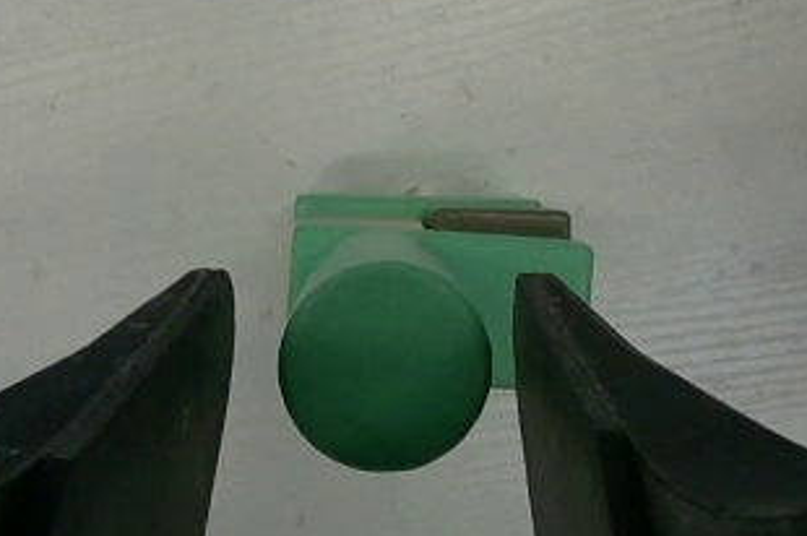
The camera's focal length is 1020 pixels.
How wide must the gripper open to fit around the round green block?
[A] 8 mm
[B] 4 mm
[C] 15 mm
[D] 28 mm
D
